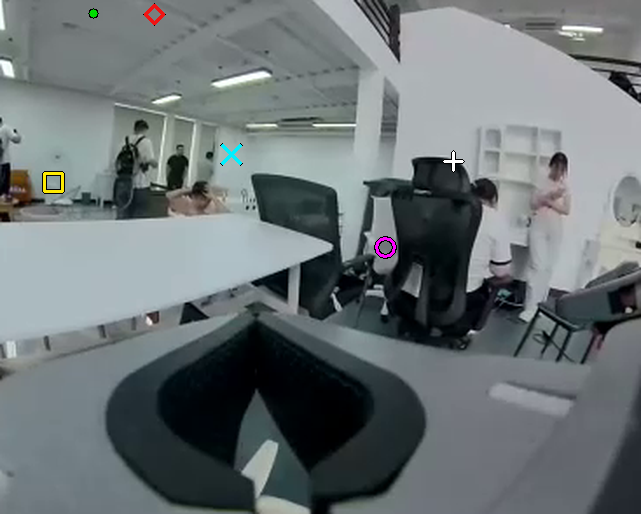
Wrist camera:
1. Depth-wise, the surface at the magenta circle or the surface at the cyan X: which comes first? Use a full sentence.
Looking at the surface at the magenta circle and the surface at the cyan X, what sits nearer the lens is the surface at the magenta circle.
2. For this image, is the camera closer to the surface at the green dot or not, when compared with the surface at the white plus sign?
No.
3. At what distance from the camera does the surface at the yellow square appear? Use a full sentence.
The surface at the yellow square has a depth from the camera of 3.34 metres.
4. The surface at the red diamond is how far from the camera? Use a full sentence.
In this image, the depth of the surface at the red diamond is roughly 1.64 metres.
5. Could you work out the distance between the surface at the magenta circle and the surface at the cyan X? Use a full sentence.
Taking depth into account, the surface at the magenta circle and the surface at the cyan X are 4.22 metres apart.
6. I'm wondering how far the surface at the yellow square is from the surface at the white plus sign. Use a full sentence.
Between the surface at the white plus sign and the surface at the yellow square, the distance is 6.19 metres.
